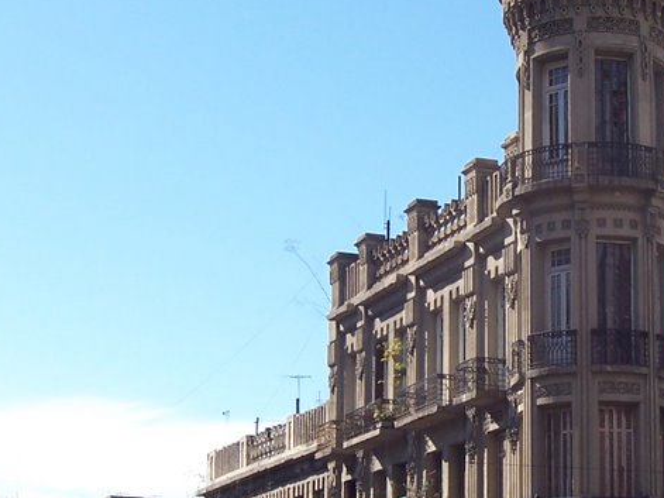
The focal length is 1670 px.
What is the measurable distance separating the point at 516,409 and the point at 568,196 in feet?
19.5

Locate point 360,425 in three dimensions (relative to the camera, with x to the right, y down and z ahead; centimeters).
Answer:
(94, 589, 5568)

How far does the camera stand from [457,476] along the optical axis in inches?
1937

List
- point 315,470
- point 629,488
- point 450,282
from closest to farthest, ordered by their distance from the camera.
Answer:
point 629,488, point 450,282, point 315,470

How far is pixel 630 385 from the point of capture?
143 ft

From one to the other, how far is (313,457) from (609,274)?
1907 cm

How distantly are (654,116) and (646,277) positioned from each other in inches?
189

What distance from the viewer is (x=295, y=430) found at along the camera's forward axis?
6292 centimetres

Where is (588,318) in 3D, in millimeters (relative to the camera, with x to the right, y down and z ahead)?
(6778, 1822, 43692)

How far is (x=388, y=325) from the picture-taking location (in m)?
55.3

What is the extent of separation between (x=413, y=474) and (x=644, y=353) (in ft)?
34.7

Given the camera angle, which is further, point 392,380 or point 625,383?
point 392,380

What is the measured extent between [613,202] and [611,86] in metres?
3.53

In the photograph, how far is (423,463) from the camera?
167 ft

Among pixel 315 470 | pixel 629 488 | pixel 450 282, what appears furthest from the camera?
pixel 315 470

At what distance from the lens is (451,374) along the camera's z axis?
48.5 meters

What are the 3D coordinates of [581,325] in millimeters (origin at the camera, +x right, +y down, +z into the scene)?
(6592, 2009, 43702)

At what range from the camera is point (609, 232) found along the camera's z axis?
145ft

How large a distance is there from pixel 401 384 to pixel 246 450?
16.3 m

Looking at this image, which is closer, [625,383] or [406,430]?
[625,383]

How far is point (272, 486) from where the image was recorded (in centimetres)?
6474

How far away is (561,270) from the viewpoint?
44821 mm

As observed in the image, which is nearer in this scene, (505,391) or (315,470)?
(505,391)
